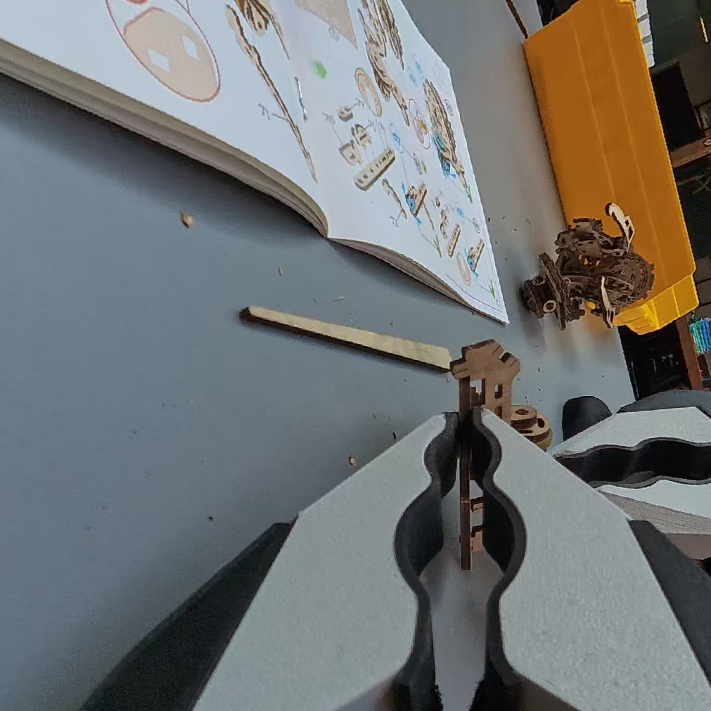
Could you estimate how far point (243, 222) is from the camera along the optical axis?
15.0cm

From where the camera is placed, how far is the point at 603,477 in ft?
0.632

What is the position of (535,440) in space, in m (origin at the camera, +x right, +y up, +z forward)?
(0.056, -0.026, 0.168)

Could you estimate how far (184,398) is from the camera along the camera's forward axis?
0.380ft

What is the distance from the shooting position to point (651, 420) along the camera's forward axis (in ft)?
0.674

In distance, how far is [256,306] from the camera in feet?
0.467

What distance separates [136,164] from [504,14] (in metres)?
0.529

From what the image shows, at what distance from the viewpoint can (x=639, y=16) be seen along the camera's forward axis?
294.3cm

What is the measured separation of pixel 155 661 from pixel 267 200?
0.117 meters

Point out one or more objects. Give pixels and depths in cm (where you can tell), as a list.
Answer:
- yellow plastic bin [605,112]: 54.4 cm
- dark brown assembled wooden model [587,270]

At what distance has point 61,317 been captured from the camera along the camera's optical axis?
103mm

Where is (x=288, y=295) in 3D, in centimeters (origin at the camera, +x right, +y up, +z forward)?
(-1.5, 1.3, 15.4)

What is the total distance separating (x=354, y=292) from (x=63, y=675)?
0.125 metres

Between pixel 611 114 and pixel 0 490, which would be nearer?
pixel 0 490

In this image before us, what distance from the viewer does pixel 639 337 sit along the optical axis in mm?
2462

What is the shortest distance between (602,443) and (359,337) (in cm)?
9.4
